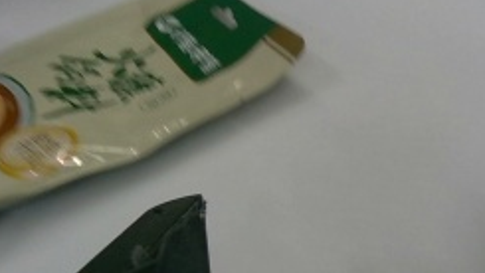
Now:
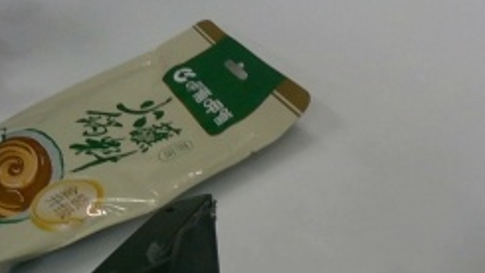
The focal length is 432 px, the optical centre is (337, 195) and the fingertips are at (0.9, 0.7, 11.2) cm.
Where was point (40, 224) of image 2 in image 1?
[7, 170]
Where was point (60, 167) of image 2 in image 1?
[30, 112]
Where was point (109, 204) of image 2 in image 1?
[85, 152]
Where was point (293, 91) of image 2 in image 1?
[286, 37]
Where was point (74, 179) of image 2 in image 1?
[45, 125]
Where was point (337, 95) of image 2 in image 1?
[333, 45]
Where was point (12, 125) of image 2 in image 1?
out of view
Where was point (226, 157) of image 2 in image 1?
[213, 105]
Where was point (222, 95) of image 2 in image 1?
[208, 43]
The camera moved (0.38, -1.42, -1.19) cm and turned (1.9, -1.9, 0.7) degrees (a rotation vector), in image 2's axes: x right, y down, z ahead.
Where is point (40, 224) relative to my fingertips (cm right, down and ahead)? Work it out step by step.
Same point in image 1: (7, 170)
Lens distortion: small
Without the rotation = (7, 170) rotated by (-1.9, 1.9, -0.7) degrees = (29, 189)
Shift in y = 189 - 224 = -35 px
Pixels from centre = 189 - 195 = -6 px
Depth = (focal length * move down - pixels from centre * move ahead) / shift = (432 * (-1.42) - (-6) * (-1.19)) / (-35) = (-613.44 - 7.14) / (-35) = -620.58 / (-35) = 17.7 cm
Right of the camera = (x - centre x) * depth / focal length = (40 - 337) * 17.7 / 432 = -12.2 cm
Down from the camera = (y - centre y) * depth / focal length = (224 - 195) * 17.7 / 432 = 1.2 cm
Offset = (right, down, depth) - fingertips = (-12.2, 1.2, 17.7) - (0.9, 0.7, 11.2) = (-13.1, 0.5, 6.5) cm
If I closed now, would that point be between the fingertips? no
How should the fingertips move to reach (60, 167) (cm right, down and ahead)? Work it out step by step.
Same point in image 1: (30, 112)
Lens distortion: small
Without the rotation = (30, 112) rotated by (-1.9, 1.9, -0.7) degrees = (52, 132)
Shift in y = 132 - 167 = -35 px
Pixels from centre = 132 - 195 = -63 px
Depth = (focal length * move down - pixels from centre * move ahead) / shift = (432 * (-1.42) - (-63) * (-1.19)) / (-35) = (-613.44 - 74.97) / (-35) = -688.41 / (-35) = 19.7 cm
Right of the camera ~ -12.8 cm
Down from the camera ~ -1.3 cm
Offset = (right, down, depth) - fingertips = (-12.8, -1.3, 19.7) - (0.9, 0.7, 11.2) = (-13.7, -2.0, 8.5) cm
If I closed now, would that point be between the fingertips? no
